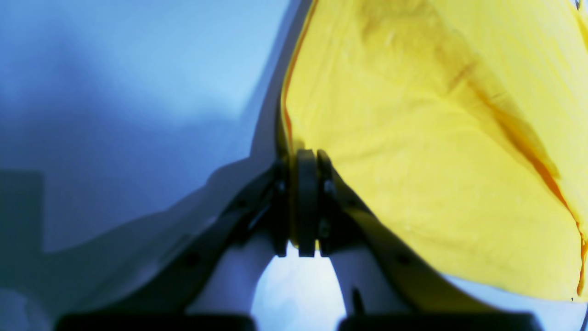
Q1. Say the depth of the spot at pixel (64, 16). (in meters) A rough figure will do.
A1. 0.10 metres or so.

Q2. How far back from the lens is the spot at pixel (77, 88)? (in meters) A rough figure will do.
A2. The camera is 0.10 metres from the spot at pixel (77, 88).

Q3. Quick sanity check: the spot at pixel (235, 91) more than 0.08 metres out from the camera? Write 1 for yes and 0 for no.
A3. 1

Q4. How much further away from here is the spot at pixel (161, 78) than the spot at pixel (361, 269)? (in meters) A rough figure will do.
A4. Close to 0.04 metres.

